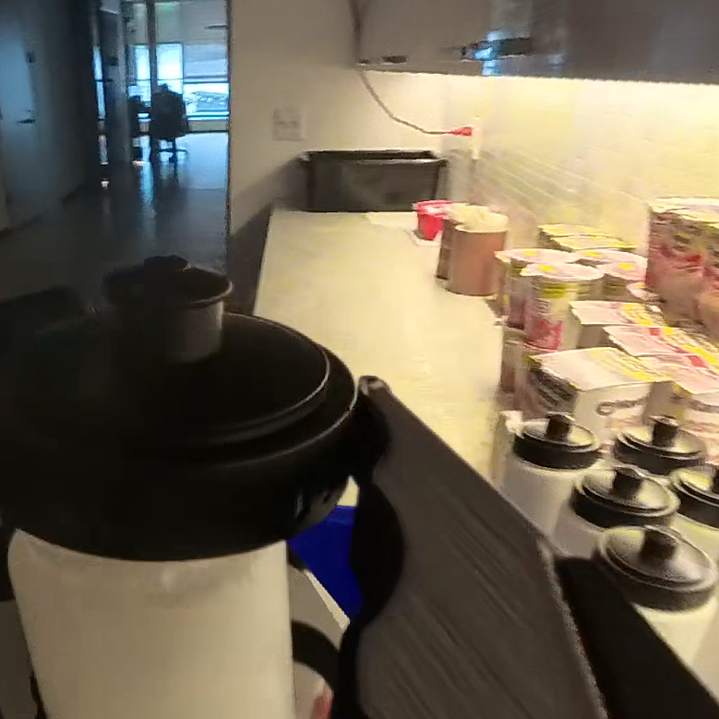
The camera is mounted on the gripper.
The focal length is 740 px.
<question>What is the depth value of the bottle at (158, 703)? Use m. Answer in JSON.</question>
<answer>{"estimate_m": 0.126}</answer>
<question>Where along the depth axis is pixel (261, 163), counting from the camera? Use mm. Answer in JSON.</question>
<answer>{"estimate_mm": 3199}</answer>
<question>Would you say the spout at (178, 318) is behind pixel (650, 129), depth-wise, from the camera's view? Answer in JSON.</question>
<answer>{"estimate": false}</answer>
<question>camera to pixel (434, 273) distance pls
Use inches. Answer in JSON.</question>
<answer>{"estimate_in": 82.2}</answer>
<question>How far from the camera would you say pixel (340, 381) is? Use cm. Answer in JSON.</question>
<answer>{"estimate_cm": 12.9}</answer>
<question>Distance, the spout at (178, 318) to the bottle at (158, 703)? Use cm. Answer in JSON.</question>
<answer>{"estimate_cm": 7.1}</answer>
